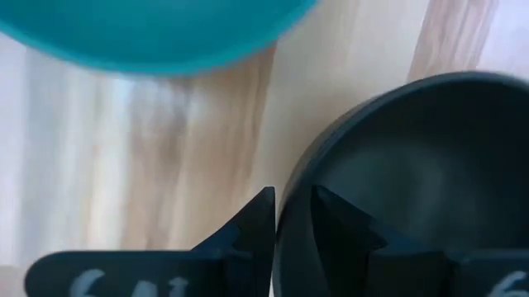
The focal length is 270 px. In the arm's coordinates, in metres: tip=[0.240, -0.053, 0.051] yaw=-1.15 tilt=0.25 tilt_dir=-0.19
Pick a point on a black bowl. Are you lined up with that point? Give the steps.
Black bowl: pixel (421, 157)
Where the gripper would land: (269, 166)
Error right in the picture ≈ 0.082 m
Error up in the picture ≈ 0.009 m
Picture right, in the arm's axes = (cos(yaw), sin(yaw)) = (cos(-1.15), sin(-1.15)) = (0.408, -0.913)
Picture up, in the arm's axes = (-sin(yaw), cos(yaw)) = (0.913, 0.408)
Move = error right × picture right + error up × picture up = 0.082 × (0.408, -0.913) + 0.009 × (0.913, 0.408) = (0.042, -0.071) m
New position = tip + move = (0.240, -0.053) + (0.042, -0.071) = (0.282, -0.124) m
Length of the move = √(0.042² + (-0.071)²) = 0.082 m
Lined up (within 0.02 m)? 0.082 ≥ 0.02, so no
